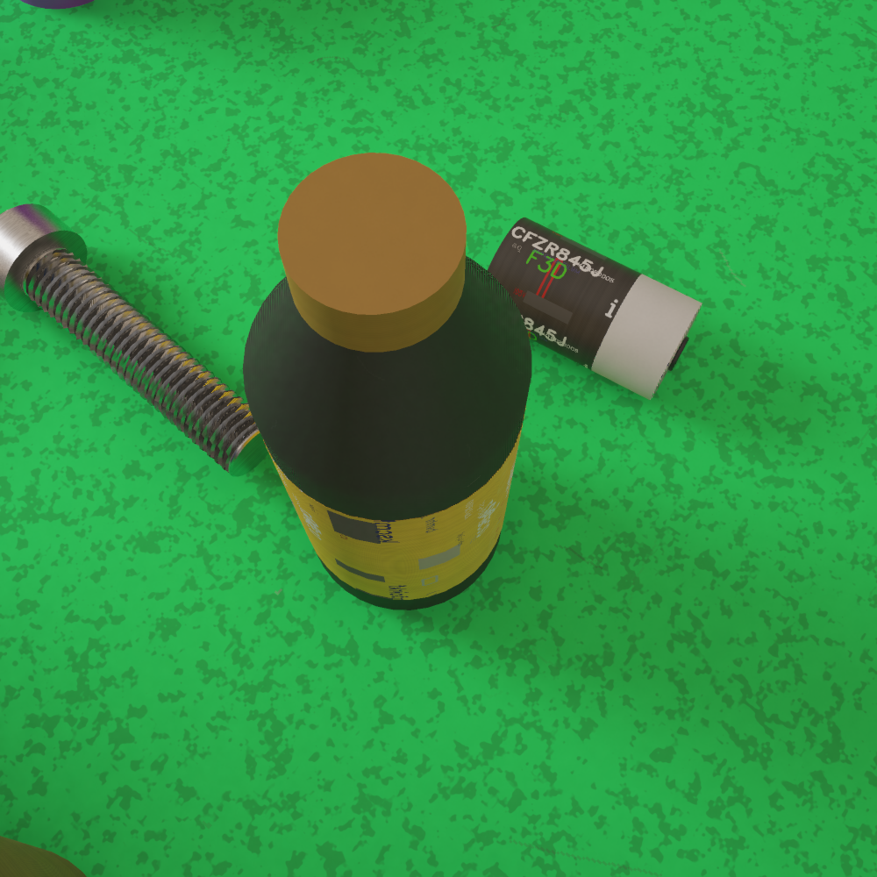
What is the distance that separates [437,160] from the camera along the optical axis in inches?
13.76

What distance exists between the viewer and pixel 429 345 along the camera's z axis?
172 millimetres

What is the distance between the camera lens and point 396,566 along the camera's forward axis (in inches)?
9.57

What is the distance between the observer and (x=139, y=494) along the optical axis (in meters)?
0.31

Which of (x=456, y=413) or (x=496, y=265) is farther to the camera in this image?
(x=496, y=265)

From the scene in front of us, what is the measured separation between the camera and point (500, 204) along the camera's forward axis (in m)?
0.34

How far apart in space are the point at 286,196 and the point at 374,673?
0.17 m

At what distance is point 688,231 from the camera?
1.111ft

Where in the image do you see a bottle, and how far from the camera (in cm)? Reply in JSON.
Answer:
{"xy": [388, 381], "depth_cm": 17.3}

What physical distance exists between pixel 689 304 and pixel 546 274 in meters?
0.04

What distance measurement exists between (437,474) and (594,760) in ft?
0.42

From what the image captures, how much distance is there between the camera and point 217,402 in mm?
291

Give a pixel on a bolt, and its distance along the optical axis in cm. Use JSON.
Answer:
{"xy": [122, 336], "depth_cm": 29.7}

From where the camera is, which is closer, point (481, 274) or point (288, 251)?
point (288, 251)

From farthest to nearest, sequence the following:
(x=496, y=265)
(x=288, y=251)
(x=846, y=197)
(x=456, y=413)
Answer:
(x=846, y=197) > (x=496, y=265) > (x=456, y=413) > (x=288, y=251)

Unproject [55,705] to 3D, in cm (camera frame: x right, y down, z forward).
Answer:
(-10.9, 7.6, 28.3)

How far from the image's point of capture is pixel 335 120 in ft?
1.17

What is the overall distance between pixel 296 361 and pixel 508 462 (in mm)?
58

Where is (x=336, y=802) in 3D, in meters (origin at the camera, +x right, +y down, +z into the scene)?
(-0.028, 0.100, 0.274)
